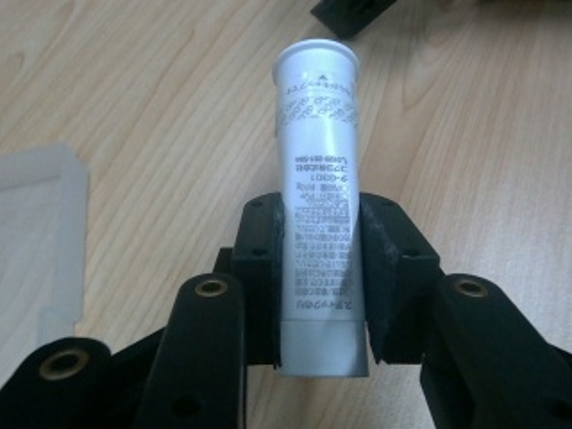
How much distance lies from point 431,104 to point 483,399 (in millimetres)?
153

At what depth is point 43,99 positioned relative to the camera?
0.203 metres

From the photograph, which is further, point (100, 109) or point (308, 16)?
point (308, 16)

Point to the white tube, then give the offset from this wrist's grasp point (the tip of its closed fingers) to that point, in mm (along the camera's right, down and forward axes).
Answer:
(319, 179), offset (-1, -15, -13)

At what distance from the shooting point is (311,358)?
8.8 cm

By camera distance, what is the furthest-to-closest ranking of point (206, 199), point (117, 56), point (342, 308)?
point (117, 56), point (206, 199), point (342, 308)

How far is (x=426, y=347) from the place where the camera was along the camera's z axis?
0.258ft

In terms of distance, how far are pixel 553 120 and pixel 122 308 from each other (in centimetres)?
19.7

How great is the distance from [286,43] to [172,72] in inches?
2.48

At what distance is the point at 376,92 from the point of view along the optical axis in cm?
18.6

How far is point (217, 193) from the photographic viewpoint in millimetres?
166

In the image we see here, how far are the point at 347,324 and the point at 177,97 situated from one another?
0.152 meters

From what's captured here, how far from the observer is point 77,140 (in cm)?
18.7

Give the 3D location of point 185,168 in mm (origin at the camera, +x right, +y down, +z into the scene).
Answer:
(-45, -21, 173)

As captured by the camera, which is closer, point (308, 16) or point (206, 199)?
point (206, 199)

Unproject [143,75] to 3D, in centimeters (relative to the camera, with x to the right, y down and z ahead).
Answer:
(-7.6, -7.4, 20.5)

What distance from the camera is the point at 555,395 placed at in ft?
0.163

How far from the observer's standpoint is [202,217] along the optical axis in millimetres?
161
